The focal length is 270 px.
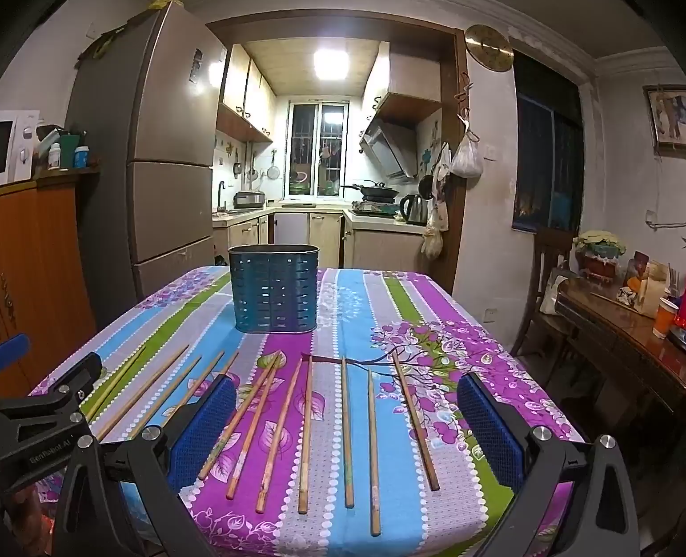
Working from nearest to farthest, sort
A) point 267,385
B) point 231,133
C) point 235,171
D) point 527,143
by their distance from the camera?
point 267,385 < point 527,143 < point 231,133 < point 235,171

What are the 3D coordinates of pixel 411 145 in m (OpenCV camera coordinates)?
(0.579, -1.142, 2.083)

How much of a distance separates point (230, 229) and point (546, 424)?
183.5 cm

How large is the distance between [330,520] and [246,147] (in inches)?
144.59

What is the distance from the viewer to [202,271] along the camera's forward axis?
809 mm

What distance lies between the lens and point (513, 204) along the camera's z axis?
1.370m

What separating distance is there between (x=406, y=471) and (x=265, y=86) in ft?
10.688

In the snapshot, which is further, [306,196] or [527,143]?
[306,196]

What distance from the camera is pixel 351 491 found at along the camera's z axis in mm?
178

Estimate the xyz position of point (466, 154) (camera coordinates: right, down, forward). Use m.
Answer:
(0.643, -0.661, 1.236)

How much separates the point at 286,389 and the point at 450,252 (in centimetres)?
139.6

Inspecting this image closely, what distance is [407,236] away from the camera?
1.685 metres

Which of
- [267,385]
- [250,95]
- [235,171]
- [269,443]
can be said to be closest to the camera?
[269,443]

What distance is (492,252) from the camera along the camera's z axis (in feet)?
4.746

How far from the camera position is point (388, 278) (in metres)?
0.792

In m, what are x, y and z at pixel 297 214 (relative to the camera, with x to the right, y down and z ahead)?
(-0.516, -0.725, 3.022)

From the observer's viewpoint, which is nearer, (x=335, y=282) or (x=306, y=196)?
(x=335, y=282)

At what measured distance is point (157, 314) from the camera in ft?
1.586

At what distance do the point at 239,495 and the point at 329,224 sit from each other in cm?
296.6

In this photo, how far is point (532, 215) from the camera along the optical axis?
4.768 feet

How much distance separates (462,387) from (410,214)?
5.942 feet

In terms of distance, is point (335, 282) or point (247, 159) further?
point (247, 159)

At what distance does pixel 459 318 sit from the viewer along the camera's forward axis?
0.536 meters
